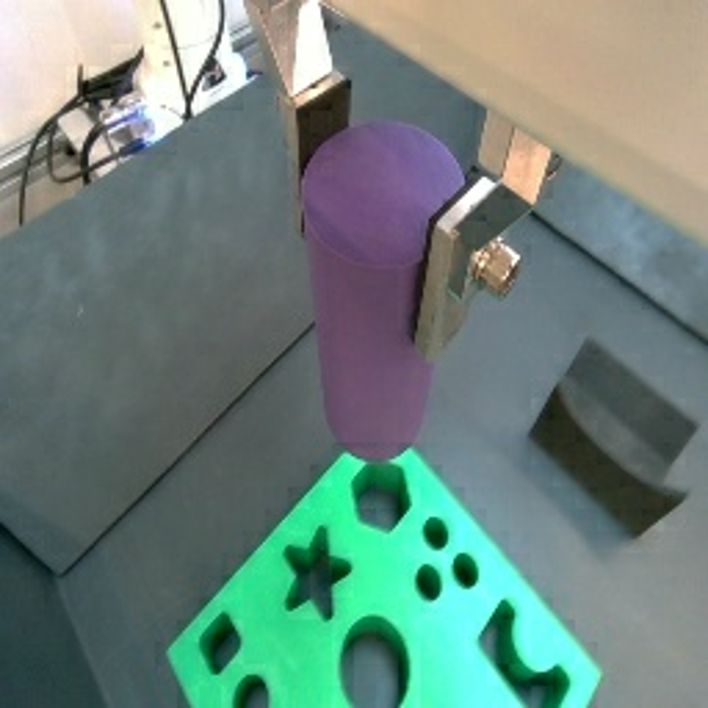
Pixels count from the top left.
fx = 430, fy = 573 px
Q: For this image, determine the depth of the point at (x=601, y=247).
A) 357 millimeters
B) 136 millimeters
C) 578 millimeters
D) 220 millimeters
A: C
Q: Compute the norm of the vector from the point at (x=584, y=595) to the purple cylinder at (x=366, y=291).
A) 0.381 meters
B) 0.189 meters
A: A
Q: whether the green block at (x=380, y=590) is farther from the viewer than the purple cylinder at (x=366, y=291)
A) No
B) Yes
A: B
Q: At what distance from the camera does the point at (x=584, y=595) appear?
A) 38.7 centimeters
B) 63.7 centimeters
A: A
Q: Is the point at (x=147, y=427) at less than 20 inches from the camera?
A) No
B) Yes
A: B
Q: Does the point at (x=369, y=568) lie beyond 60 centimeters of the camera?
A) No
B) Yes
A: A
